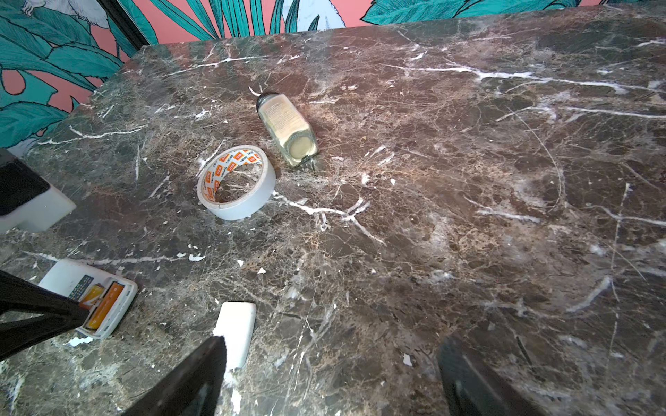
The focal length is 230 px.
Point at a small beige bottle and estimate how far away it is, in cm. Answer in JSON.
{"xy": [290, 129], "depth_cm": 26.6}
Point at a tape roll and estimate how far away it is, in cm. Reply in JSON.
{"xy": [237, 156], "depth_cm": 30.7}
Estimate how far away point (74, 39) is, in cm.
56.9
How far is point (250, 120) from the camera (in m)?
0.367
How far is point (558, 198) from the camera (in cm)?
20.7
